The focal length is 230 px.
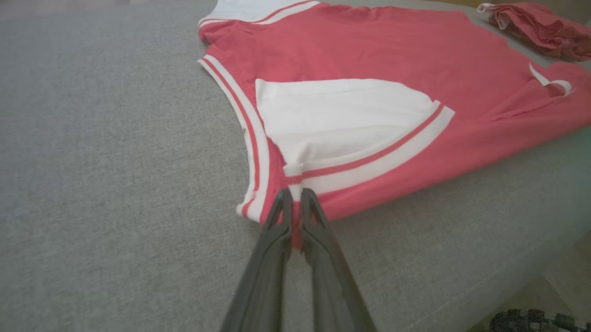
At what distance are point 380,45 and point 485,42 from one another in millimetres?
190

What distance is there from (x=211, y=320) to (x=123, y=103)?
0.536ft

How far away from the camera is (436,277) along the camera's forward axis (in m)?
0.143

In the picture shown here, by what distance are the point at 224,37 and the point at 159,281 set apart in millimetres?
211

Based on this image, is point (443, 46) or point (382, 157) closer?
point (382, 157)

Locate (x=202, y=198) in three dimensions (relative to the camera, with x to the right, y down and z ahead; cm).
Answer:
(-5.6, 1.4, 13.7)

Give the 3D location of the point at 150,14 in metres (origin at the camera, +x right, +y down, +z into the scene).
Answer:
(-0.172, -0.192, 0.259)

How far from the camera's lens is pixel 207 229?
12.9 centimetres

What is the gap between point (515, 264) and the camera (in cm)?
16.0

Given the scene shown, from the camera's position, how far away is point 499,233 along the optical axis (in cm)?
16.6

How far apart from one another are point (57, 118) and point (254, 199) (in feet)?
0.514

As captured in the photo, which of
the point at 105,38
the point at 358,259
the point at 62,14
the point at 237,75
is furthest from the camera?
the point at 62,14

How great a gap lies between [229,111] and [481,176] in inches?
8.35

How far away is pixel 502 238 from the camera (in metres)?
0.165

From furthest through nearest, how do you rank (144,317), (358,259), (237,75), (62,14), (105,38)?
1. (62,14)
2. (105,38)
3. (237,75)
4. (358,259)
5. (144,317)

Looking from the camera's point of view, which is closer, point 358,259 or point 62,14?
point 358,259

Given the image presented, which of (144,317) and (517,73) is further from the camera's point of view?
(517,73)

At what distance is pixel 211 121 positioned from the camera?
166 millimetres

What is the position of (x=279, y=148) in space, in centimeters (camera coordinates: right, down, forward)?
(-1.0, -1.7, 13.8)

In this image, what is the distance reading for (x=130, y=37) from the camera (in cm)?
22.0

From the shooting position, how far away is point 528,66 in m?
0.286

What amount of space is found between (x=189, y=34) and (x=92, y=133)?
147 mm

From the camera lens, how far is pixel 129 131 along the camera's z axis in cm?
15.3
